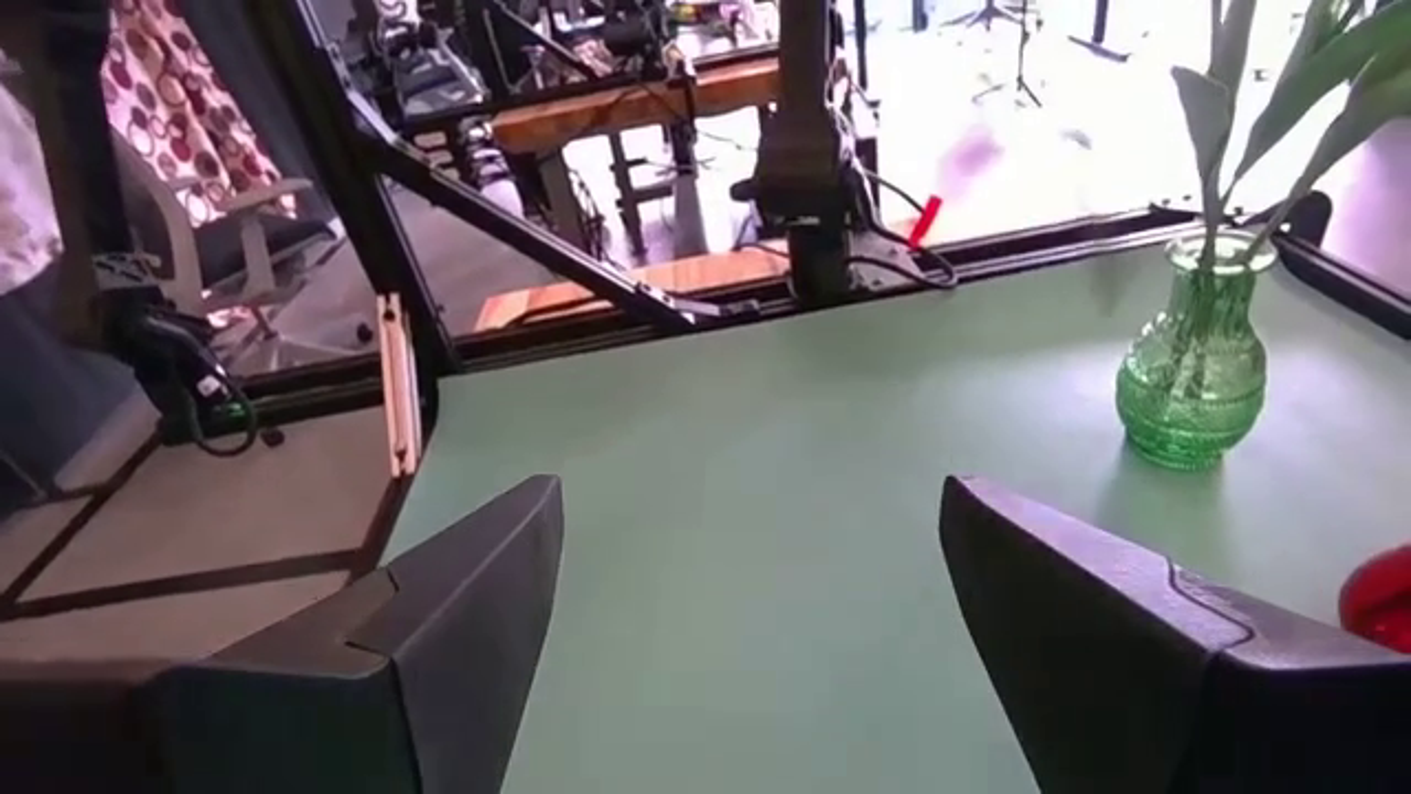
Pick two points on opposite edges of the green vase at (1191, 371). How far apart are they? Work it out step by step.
True size ~ 13.6 cm
Endpoints: (1186, 469), (1199, 238)
Size in pixels = sqrt((1199 - 1186)**2 + (469 - 238)**2) = 231 px
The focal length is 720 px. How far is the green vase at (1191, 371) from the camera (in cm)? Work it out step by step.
Depth = focal length * true size / size in pixels = 720 * 13.6 / 231 = 42.4 cm
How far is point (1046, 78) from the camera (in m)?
3.659
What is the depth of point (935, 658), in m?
0.359
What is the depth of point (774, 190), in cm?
58.3
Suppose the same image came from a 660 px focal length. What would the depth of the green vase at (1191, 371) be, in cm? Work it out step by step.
Depth = focal length * true size / size in pixels = 660 * 13.6 / 231 = 38.9 cm
